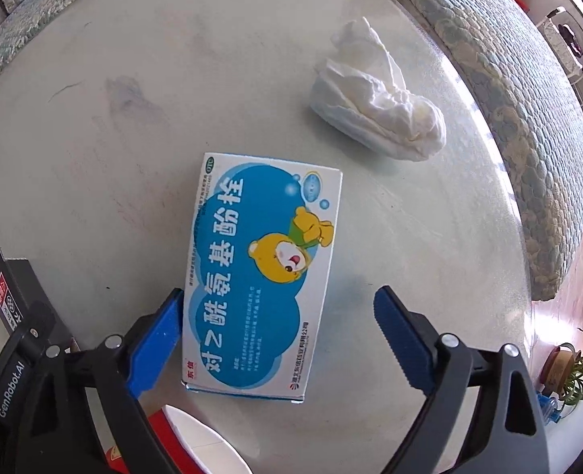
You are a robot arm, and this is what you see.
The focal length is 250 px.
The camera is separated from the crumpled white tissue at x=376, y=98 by 99 mm.
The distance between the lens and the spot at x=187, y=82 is 115 mm.
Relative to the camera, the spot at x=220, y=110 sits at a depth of 118 mm.
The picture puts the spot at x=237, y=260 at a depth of 98 mm.
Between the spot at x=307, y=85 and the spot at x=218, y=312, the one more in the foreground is the spot at x=218, y=312.
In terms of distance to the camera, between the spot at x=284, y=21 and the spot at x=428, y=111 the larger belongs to the spot at x=284, y=21.
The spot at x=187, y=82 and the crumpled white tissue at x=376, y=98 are 106 mm apart.
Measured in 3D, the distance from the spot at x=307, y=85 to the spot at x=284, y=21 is 61 mm.
